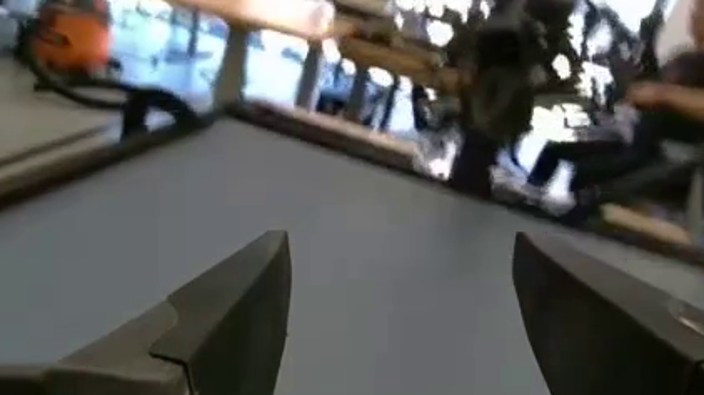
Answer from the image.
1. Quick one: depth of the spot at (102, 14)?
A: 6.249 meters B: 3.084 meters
B
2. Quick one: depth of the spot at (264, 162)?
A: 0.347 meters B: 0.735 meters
B
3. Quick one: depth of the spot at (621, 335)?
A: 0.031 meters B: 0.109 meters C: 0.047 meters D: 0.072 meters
D
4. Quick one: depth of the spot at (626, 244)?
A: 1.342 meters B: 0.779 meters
B
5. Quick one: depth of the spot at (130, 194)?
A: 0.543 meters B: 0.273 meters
A
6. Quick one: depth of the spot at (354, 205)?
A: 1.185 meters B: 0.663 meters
B
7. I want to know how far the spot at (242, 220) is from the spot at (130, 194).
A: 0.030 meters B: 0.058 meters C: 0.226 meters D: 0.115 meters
D
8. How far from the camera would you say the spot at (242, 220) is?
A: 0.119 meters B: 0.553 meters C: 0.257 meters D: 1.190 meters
B
